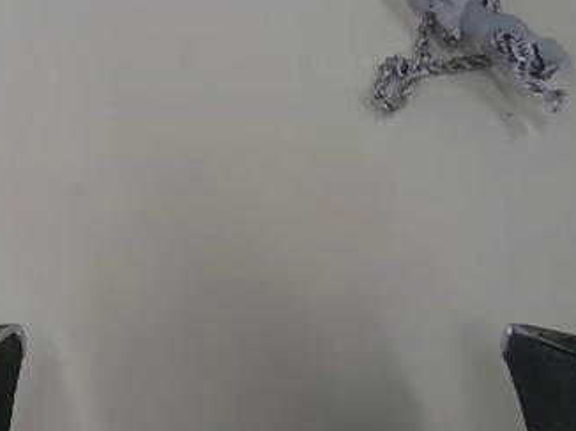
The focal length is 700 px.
camera-to-surface at <129, 292> distance (millimetres): 121
the surface at <462, 340> depth (from camera) (millimetres): 126
straight-line distance the surface at <444, 417> to the surface at <437, 341> (millimetres): 13
the surface at <175, 276> distance from the surface at <129, 292> (millimetres): 9
